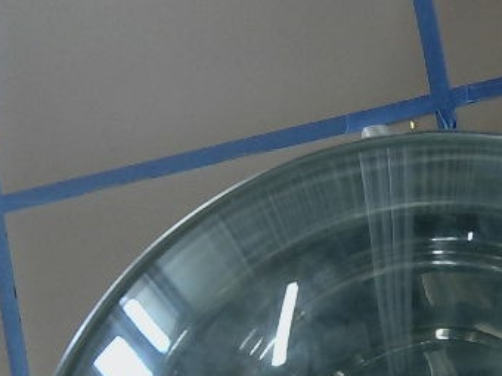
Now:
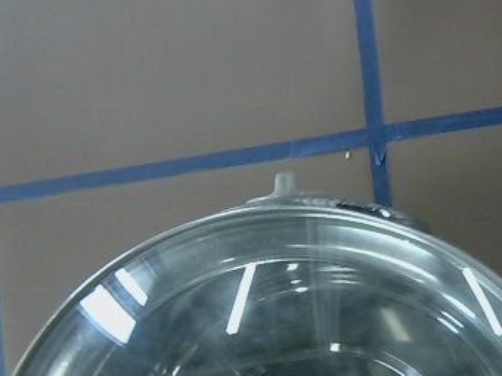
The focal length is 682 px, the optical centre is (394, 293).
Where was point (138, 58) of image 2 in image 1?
[165, 38]
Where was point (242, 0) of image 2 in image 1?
out of view
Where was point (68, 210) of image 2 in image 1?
[96, 212]
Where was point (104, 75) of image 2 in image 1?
[127, 60]
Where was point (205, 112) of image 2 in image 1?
[247, 91]
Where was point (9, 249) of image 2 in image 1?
[30, 262]
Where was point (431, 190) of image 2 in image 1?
out of view
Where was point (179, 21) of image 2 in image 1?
out of view
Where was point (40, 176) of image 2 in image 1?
[61, 177]
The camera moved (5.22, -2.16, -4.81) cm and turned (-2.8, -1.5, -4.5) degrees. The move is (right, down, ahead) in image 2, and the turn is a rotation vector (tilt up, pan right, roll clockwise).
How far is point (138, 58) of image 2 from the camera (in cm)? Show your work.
Same point in image 1: (165, 38)
Lens distortion: small
Without the rotation = (165, 38) rotated by (2.8, 1.5, 4.5) degrees = (202, -15)
Parallax in y = -15 - 58 = -73 px
Pixels from centre = -15 - 293 = -308 px
Depth = (focal length * move down - pixels from centre * move ahead) / parallax = (682 * (-2.16) - (-308) * (-4.81)) / (-73) = (-1473.12 - 1481.48) / (-73) = -2954.6 / (-73) = 40.5 cm
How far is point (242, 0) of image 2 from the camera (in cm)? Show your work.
Same point in image 1: out of view, so can't triangulate
Depth by eye ≈ 40.1 cm
